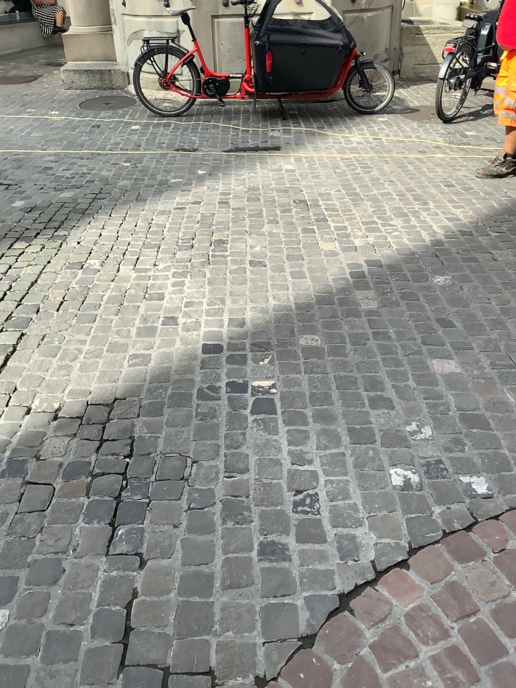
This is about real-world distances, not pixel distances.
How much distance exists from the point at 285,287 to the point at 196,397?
961mm

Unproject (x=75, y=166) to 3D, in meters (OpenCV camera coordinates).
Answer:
(-1.56, -1.46, 4.91)

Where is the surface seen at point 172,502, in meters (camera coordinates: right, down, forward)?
(-0.27, 0.53, 1.82)

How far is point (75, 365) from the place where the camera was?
245 cm

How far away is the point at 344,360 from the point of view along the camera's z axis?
244cm

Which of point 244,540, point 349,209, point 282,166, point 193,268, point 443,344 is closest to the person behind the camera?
point 244,540

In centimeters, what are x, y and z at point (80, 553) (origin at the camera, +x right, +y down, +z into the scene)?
(-51, 63, 166)

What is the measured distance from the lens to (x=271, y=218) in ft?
12.4

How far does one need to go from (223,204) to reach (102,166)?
151 cm

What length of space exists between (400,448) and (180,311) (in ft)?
4.24

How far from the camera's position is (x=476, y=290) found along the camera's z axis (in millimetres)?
2912

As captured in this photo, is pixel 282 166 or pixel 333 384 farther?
pixel 282 166

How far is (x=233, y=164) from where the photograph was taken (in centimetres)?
487

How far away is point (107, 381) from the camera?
2.35 metres

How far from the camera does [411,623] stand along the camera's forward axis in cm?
147

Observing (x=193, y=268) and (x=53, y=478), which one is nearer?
(x=53, y=478)

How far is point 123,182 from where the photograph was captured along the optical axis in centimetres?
452

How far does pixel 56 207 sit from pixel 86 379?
2.15 meters

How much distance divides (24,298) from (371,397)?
1.85 metres

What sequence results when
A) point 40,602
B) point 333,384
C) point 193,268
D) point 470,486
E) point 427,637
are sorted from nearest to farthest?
point 427,637, point 40,602, point 470,486, point 333,384, point 193,268

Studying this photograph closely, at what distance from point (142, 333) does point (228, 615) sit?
1451mm

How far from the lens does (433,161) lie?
4.76 m

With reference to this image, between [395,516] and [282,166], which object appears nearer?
[395,516]
